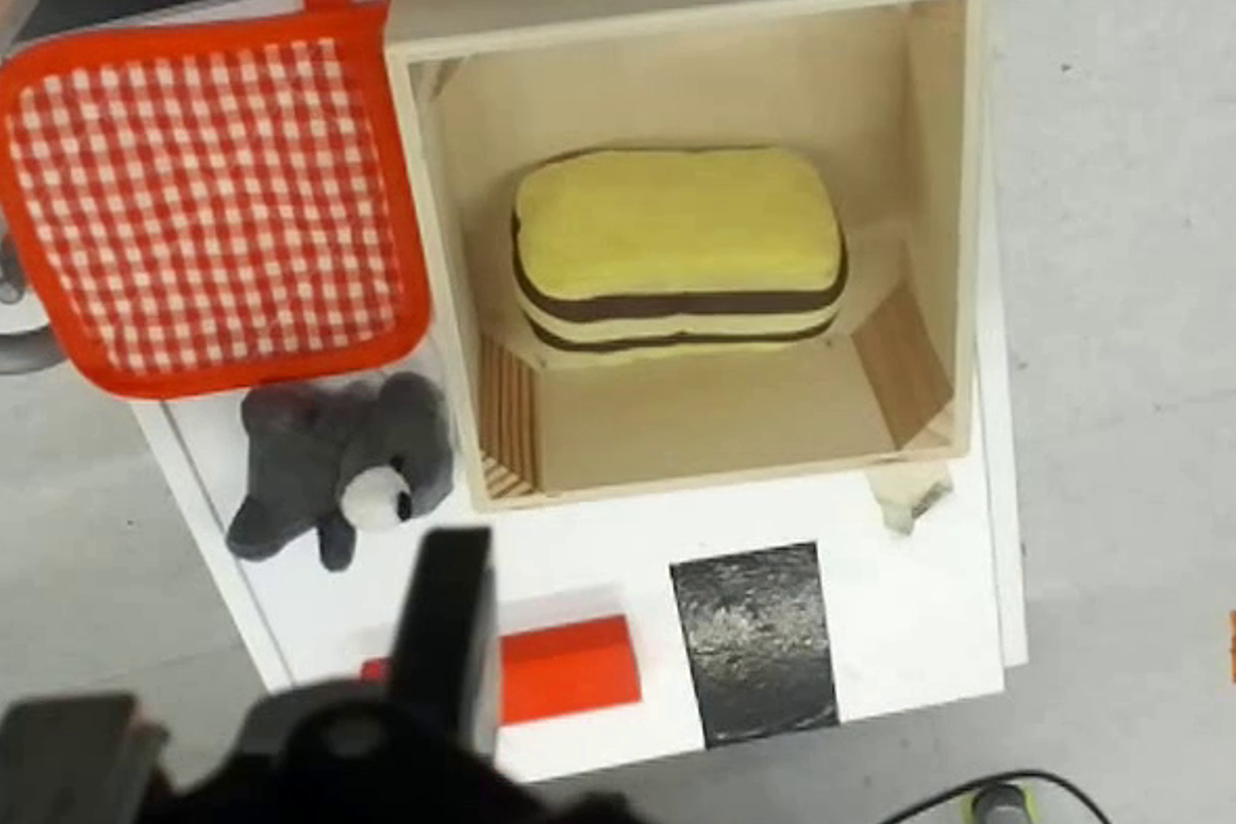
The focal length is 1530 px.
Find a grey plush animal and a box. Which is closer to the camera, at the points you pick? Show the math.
Grey plush animal: pixel (344, 442), depth ≈ 43.7 cm
Box: pixel (781, 55), depth ≈ 39.5 cm
Depths: 39.5 < 43.7
Closer to the camera: box
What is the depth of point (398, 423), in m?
0.436
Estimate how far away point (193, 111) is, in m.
0.394
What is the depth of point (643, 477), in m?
0.406
